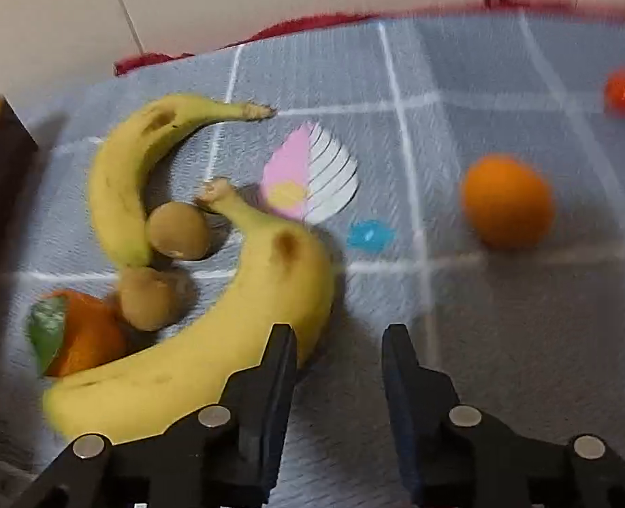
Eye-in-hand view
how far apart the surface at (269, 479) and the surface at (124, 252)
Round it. It's about 13 centimetres.
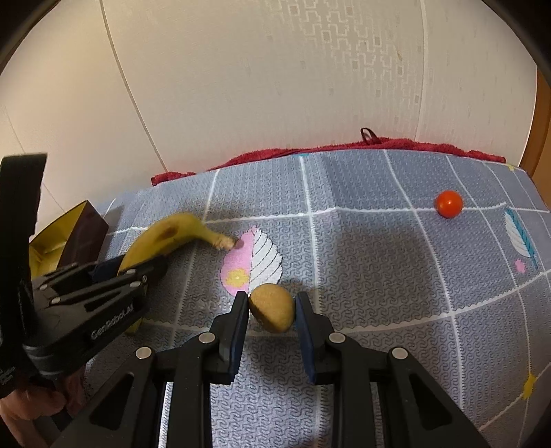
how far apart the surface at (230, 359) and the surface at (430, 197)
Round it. It's about 23 centimetres.
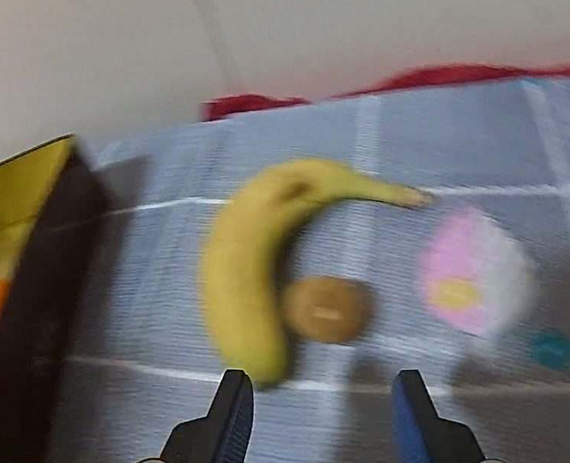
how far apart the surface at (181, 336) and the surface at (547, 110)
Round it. It's about 23 centimetres.
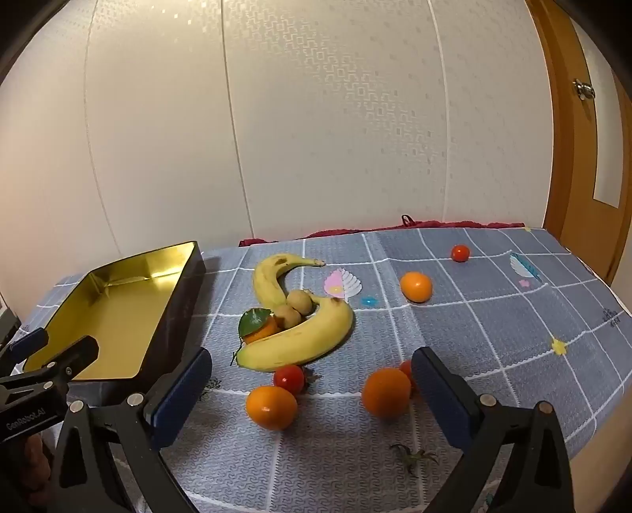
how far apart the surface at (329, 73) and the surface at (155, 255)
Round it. It's about 44 centimetres.
